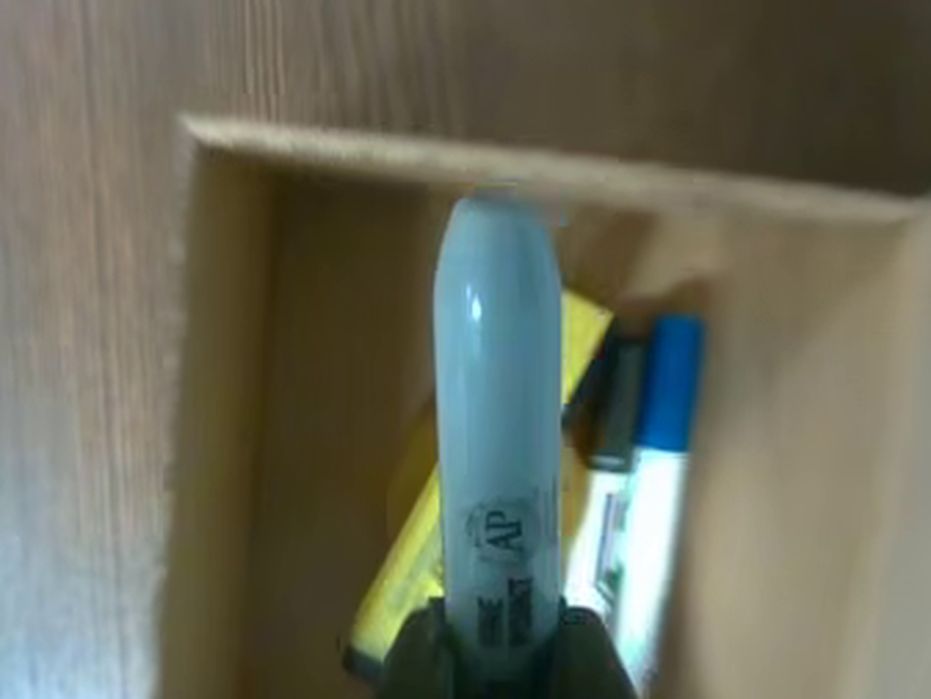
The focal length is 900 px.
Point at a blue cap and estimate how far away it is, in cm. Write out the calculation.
Position in the image: (672, 355)
Edge pixels: (662, 450), (679, 316)
Apparent size = sqrt((679 - 662)^2 + (450 - 316)^2) = 135 px
Real size: about 3.9 cm
Distance = focal length * real size / apparent size = 900 * 3.9 / 135 = 26.0 cm
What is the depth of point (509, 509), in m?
0.081
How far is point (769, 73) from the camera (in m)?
0.260
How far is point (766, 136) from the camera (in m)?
0.262
